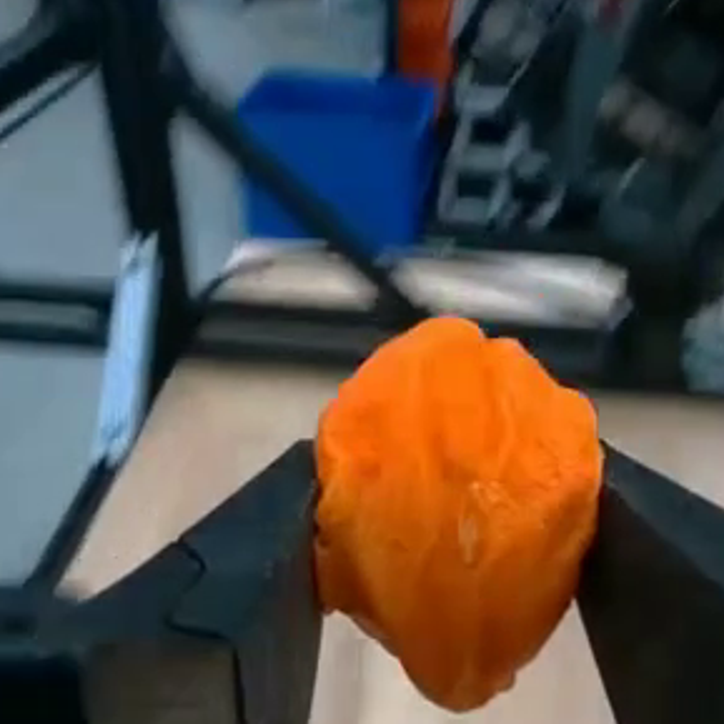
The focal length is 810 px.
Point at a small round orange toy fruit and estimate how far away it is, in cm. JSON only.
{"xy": [462, 452], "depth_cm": 8.5}
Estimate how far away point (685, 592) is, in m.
0.071
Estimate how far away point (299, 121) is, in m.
2.162
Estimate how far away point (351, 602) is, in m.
0.088
